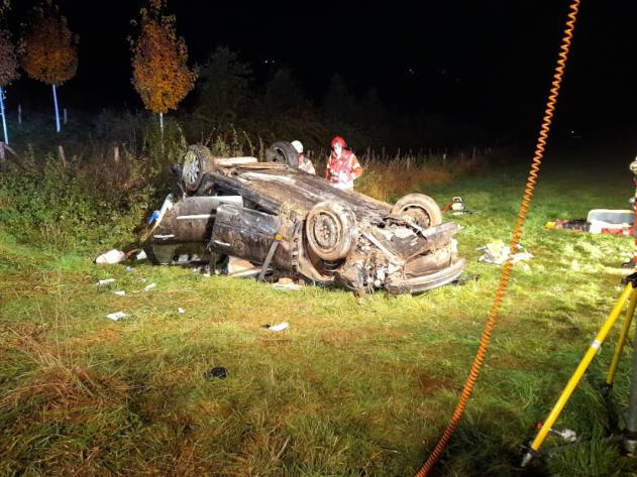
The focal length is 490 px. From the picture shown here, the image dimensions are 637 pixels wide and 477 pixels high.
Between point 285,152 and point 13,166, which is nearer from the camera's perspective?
point 285,152

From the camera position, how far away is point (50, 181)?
8.83 meters

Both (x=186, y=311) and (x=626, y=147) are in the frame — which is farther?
(x=626, y=147)

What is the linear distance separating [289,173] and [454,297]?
292cm

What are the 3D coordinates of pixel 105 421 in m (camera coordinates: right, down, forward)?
(-1.30, 1.11, 3.04)

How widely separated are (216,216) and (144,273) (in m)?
1.23

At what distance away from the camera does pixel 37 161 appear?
36.2 ft

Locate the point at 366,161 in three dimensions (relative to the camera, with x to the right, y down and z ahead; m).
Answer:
(1.36, -2.15, 13.71)

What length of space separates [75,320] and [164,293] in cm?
110

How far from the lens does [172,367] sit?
3.78 meters

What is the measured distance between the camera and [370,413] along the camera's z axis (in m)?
3.21

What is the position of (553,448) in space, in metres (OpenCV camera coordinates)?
(1.33, 1.18, 2.73)

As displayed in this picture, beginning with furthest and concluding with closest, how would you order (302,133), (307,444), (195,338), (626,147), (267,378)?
(626,147), (302,133), (195,338), (267,378), (307,444)

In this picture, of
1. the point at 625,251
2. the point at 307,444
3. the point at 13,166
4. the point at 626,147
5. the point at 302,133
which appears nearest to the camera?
the point at 307,444

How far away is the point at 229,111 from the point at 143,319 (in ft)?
40.0

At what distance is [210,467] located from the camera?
2.69 m

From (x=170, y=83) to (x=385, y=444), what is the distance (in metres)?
12.5

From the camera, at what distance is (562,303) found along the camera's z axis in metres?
5.38

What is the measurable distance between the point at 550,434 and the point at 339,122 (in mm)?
21994

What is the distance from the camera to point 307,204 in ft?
19.4

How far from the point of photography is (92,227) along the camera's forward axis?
325 inches

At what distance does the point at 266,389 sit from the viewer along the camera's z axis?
137 inches

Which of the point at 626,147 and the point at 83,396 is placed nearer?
the point at 83,396
